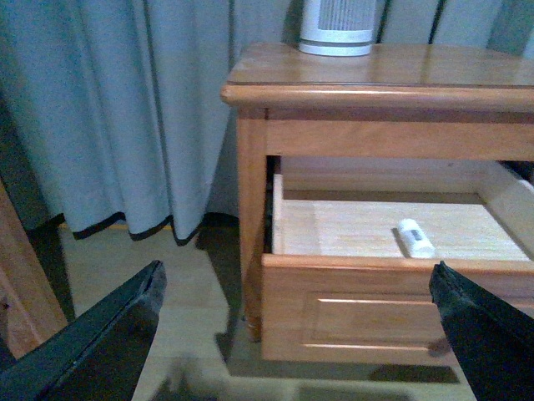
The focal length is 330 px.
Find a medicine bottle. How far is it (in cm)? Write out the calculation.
Location: (414, 238)
Edge pixels: (404, 247), (425, 234)
Span in pixels = √((425 − 404)² + (247 − 234)²) = 25 px
Real span ≈ 2.9 cm
Depth = focal length × real span ÷ span in pixels = 330 × 2.9 ÷ 25 = 38.3 cm
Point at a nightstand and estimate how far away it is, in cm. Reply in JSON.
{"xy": [251, 192], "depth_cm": 41.7}
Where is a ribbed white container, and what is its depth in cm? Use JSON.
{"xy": [337, 25], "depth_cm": 52.5}
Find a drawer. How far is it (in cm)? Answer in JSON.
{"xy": [391, 292], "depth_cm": 30.5}
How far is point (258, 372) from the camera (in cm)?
61.2
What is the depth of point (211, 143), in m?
0.77
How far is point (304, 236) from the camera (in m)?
0.46
